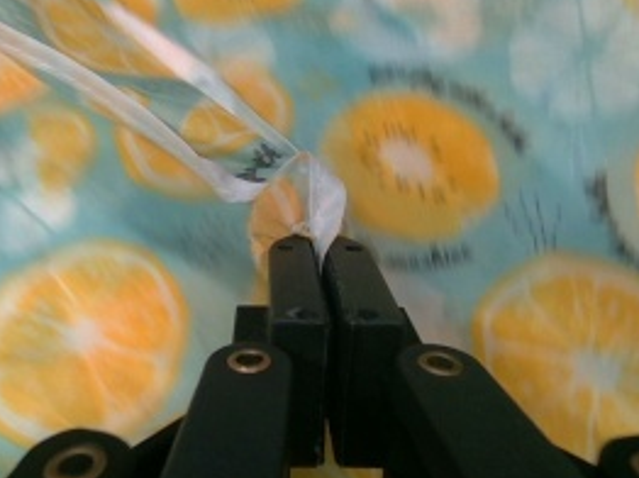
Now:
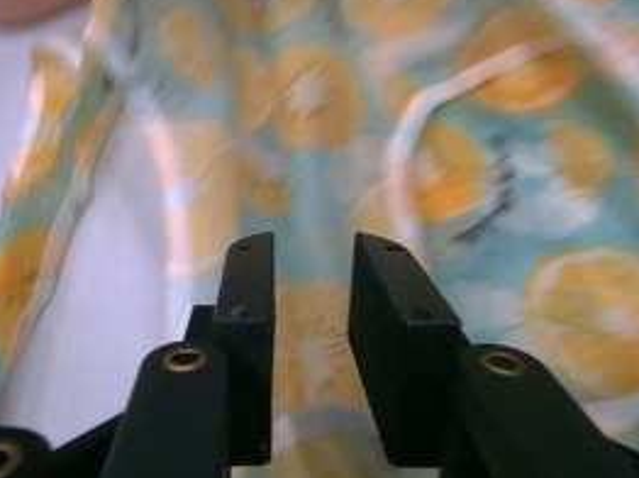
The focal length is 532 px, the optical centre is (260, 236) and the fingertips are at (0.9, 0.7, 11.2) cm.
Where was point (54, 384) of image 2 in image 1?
out of view
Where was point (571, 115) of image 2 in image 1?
[55, 100]
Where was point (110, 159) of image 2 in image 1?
out of view
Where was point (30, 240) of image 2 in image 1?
out of view
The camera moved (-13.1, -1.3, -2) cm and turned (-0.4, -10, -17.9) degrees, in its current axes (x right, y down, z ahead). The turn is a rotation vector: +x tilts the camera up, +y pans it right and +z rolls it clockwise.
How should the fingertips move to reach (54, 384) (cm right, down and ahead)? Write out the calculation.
In image 1: out of view, so can't triangulate
Estimated depth ~ 15.9 cm
Right of the camera = (x - centre x) * depth / focal length = (54 - 260) * 15.9 / 532 = -6.2 cm
Down from the camera = (y - centre y) * depth / focal length = (384 - 236) * 15.9 / 532 = 4.4 cm
From the fingertips = (right, down, depth) - fingertips = (-6.2, 4.4, 15.9) - (0.9, 0.7, 11.2) = (-7.1, 3.7, 4.7) cm
Between the fingers? no
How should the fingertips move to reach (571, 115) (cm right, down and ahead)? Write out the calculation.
In image 1: (55, 100)
Lens distortion: small
Corrected for the turn = (55, 100) rotated by (0.4, 10, 17.9) degrees = (203, 62)
Disparity in x = 203 - 571 = -368 px
Pixels from centre = 203 - 260 = -57 px
Depth = (focal length * move right - pixels from centre * move ahead) / disparity = (532 * (-13.1) - (-57) * (-2)) / (-368) = (-6969.2 - 114) / (-368) = -7083.2 / (-368) = 19.2 cm
Right of the camera ~ 11.4 cm
Down from the camera ~ -4.4 cm
From the fingertips = (right, down, depth) - fingertips = (11.4, -4.4, 19.2) - (0.9, 0.7, 11.2) = (10.5, -5.1, 8.0) cm
Between the fingers? no
